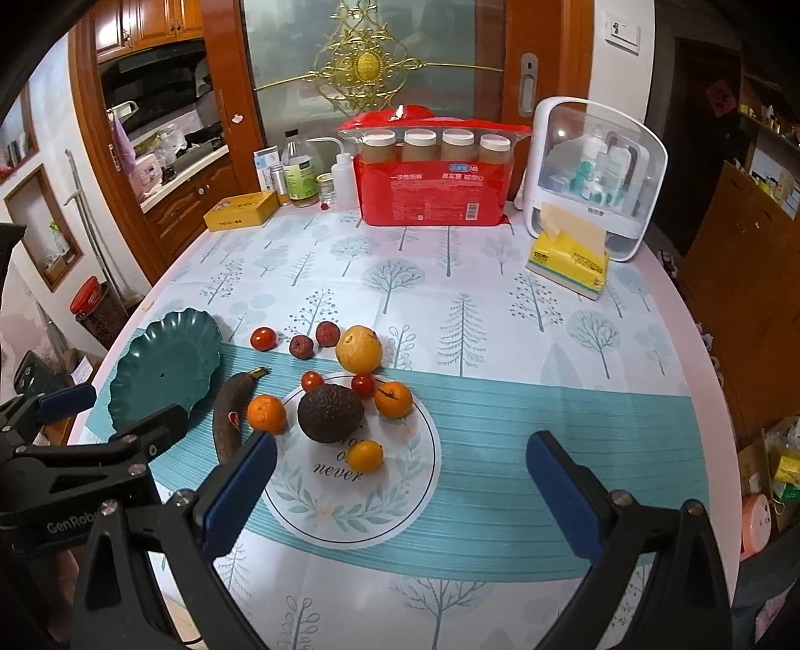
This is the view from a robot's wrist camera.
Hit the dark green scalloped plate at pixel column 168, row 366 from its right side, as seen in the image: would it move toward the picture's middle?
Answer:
no
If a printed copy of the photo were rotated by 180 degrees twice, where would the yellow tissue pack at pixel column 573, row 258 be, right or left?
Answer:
right
